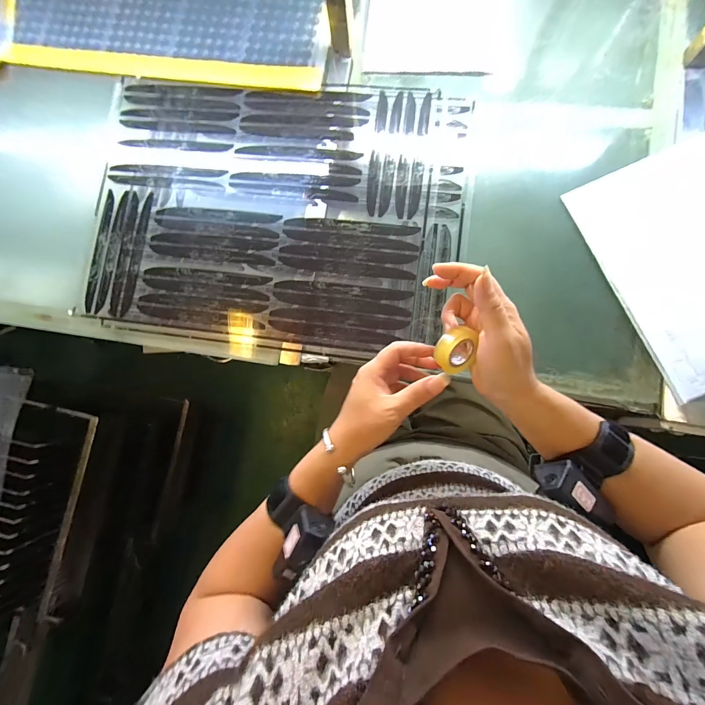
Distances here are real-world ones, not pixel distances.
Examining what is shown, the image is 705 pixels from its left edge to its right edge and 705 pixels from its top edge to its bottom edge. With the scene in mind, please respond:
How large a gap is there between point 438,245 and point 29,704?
4.157ft

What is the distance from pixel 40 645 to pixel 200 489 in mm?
454

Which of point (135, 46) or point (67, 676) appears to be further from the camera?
point (67, 676)

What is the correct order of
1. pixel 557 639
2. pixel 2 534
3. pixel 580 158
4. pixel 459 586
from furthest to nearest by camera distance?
pixel 2 534, pixel 580 158, pixel 459 586, pixel 557 639

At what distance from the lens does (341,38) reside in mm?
461

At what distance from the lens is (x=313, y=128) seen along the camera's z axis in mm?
484

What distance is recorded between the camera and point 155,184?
0.496 metres

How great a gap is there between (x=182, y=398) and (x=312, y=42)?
93.7 centimetres

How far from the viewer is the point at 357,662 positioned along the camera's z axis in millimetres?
172

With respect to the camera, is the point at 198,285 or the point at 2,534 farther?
the point at 2,534

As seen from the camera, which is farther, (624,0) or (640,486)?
(624,0)

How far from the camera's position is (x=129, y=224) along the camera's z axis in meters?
0.487

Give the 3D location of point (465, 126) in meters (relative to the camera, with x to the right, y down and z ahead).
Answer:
(0.166, -0.332, 0.464)

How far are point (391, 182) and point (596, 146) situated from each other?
290 millimetres

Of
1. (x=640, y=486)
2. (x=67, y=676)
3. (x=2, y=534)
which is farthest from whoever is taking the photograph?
(x=67, y=676)

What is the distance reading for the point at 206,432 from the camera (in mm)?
1084

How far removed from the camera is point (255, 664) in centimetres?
17.9

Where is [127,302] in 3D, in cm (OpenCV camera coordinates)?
(-33.9, -7.5, 47.6)

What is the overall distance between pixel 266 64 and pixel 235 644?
724mm

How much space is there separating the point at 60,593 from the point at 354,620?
831mm

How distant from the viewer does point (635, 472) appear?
0.277 meters

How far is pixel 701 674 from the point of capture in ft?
0.480

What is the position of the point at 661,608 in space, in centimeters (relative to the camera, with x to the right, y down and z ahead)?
(15.9, 13.2, 16.2)
